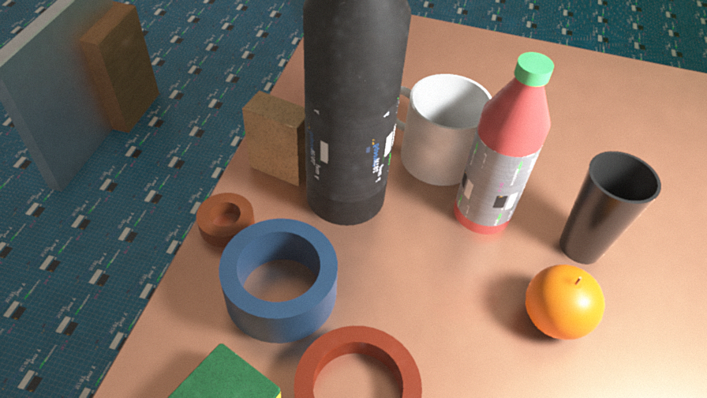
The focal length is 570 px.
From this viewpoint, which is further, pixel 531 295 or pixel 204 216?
pixel 204 216

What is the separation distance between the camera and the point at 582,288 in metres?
0.499

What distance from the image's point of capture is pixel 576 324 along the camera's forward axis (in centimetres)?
49.5

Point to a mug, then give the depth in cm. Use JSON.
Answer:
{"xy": [433, 141], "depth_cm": 60.5}

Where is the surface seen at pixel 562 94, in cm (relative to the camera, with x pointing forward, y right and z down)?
(77.0, 28.4, -14.2)

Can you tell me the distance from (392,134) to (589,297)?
229mm

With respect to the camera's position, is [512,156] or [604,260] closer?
[512,156]

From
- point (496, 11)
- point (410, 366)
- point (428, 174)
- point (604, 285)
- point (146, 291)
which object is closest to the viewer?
point (410, 366)

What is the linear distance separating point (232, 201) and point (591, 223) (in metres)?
0.361

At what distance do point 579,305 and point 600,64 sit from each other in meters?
0.463

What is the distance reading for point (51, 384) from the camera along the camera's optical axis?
1373 millimetres

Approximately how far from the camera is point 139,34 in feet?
6.044

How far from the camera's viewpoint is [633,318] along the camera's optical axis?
0.555 metres

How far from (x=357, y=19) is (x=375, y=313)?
27.3 cm

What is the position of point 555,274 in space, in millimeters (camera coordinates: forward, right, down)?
(512, 182, 68)

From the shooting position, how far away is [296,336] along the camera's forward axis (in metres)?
0.515

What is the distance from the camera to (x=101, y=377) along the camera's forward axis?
1390mm

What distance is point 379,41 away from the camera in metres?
0.434

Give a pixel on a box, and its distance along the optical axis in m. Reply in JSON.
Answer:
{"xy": [276, 137], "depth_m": 0.595}
